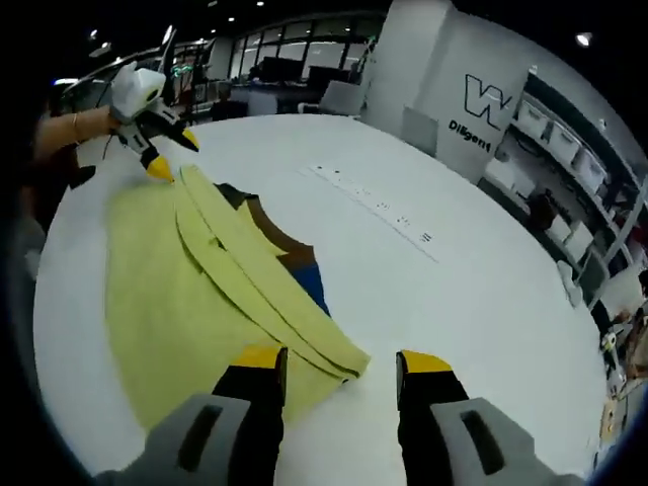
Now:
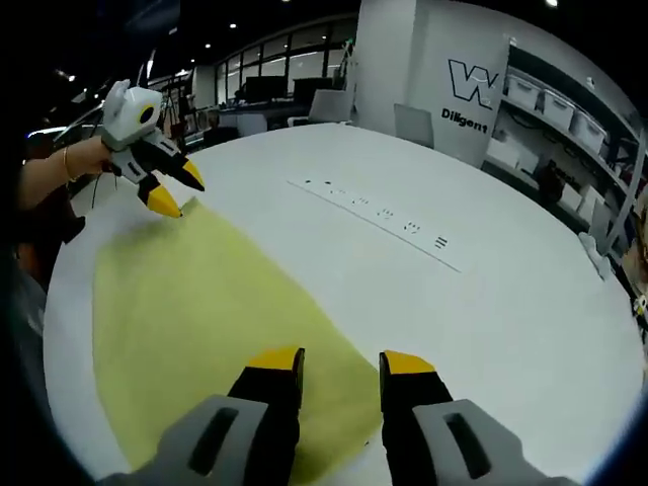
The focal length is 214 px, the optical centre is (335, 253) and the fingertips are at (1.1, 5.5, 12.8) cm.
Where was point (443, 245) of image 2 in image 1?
[428, 240]
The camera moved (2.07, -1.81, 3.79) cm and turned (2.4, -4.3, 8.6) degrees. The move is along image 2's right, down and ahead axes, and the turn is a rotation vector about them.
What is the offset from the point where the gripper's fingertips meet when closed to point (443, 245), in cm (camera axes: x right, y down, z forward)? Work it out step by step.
In image 1: (428, 240)
Lens distortion: too large to triangulate
Depth: about 24.7 cm
Right of the camera: about 13.7 cm
Down from the camera: about -1.0 cm
Offset = (right, down, depth) - fingertips = (13.7, -1.0, 24.7) - (1.1, 5.5, 12.8) = (12.6, -6.5, 11.9) cm
Would the fingertips close on that exact spot? no
